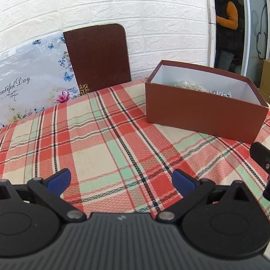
(1) Which has more distance from the camera: the plaid-clothed table at 104,133 or the open brown box at 204,112?
Solution: plaid-clothed table
(2) how far away is the floral board at 15,91 from the camera in this shot
Report lengths in cm. Digits only.
Solution: 38.0
(3) Looking at this photo, what's the depth of the surface at 167,89 (cm)? Digits only.
Solution: 28.0
(4) Depth reading at the surface at 31,131 (cm)? Digits only.
Solution: 36.4
(5) which of the surface at 176,213 and the surface at 160,31 does the camera see from farther away
Solution: surface at 160,31
